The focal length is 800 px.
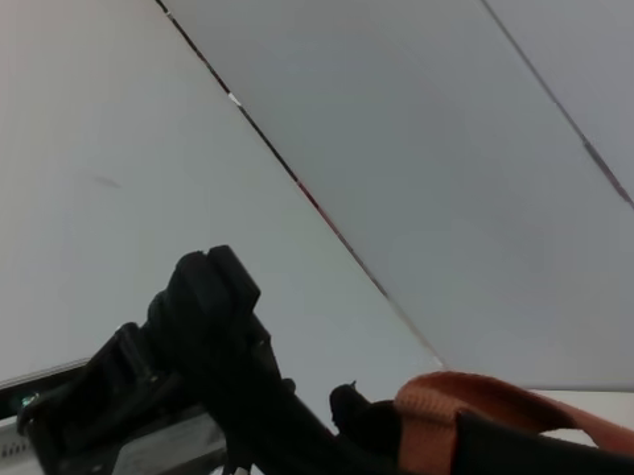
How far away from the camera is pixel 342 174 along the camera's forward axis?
0.82 m

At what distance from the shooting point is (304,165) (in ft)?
2.84

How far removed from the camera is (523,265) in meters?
0.68

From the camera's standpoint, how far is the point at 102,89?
843 mm

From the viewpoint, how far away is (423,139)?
0.68m

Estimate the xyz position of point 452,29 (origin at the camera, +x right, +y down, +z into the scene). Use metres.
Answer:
(0.095, -0.146, 0.570)

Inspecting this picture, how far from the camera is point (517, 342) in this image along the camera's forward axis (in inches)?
30.28

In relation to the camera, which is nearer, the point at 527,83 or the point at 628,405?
the point at 527,83

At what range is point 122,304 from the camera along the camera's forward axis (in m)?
0.82

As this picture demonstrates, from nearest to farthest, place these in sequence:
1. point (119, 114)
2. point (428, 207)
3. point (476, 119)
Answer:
point (476, 119), point (428, 207), point (119, 114)

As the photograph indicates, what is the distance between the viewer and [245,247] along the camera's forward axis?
873 millimetres

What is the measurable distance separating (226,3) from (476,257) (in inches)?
13.40

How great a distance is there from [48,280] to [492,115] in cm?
47.0

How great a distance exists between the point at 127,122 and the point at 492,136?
41.2cm

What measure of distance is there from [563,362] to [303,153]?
33.4 centimetres

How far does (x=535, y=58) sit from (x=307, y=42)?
246 millimetres

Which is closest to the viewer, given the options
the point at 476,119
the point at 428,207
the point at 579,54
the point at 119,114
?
the point at 579,54

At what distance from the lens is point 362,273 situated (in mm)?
911

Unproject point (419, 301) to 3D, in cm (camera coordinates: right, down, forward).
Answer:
(11.1, 6.9, 86.6)

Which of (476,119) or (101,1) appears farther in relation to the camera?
(101,1)

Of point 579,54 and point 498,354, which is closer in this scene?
point 579,54

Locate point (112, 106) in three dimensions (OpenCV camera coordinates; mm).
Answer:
(-216, -139, 845)

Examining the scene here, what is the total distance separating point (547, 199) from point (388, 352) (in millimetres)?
359
